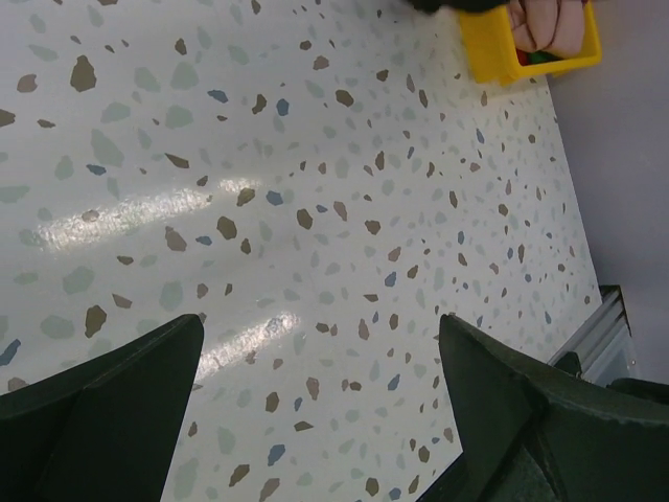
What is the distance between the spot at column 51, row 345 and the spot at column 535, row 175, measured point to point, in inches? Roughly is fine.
About 23 inches.
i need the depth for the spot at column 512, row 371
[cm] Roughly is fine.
Estimated at 9 centimeters.
